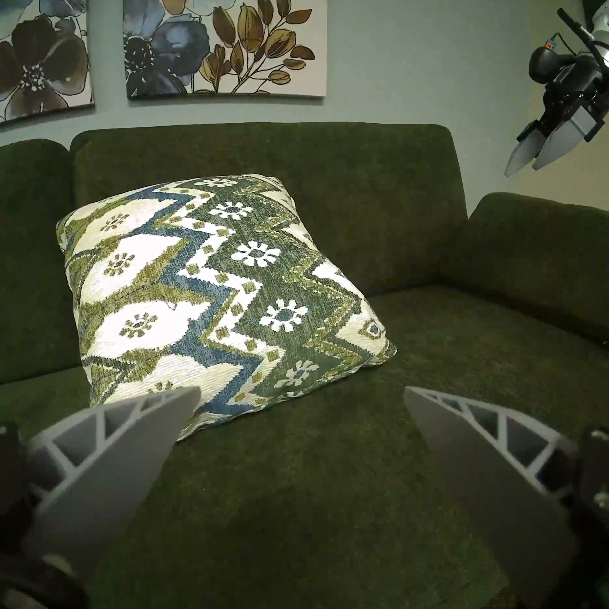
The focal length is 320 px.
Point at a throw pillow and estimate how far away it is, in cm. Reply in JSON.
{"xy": [218, 293], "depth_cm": 35.8}
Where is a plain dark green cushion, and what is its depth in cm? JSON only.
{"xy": [560, 269], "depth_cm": 56.4}
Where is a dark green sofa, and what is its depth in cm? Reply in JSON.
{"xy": [314, 500], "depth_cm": 30.7}
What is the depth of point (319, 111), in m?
1.02
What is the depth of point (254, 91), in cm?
89.4
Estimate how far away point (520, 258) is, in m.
0.64
